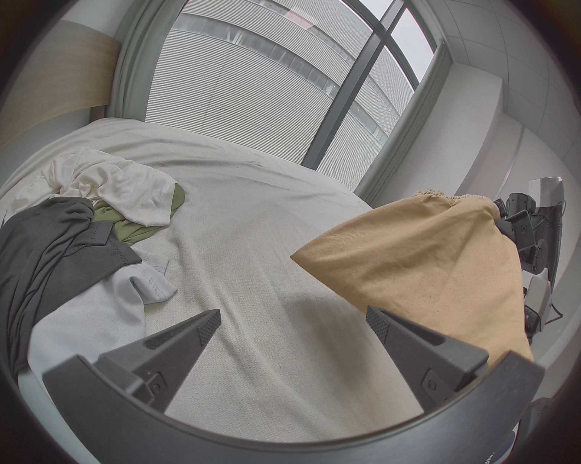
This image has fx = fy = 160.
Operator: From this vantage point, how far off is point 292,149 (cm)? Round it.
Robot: 129 centimeters
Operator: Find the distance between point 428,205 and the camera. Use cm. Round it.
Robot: 17 centimeters
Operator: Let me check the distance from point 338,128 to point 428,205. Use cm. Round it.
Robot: 138 centimeters
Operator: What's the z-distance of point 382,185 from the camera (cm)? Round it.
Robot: 173 centimeters
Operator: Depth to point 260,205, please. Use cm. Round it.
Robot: 38 centimeters
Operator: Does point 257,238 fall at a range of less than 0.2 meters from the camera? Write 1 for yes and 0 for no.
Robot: 0
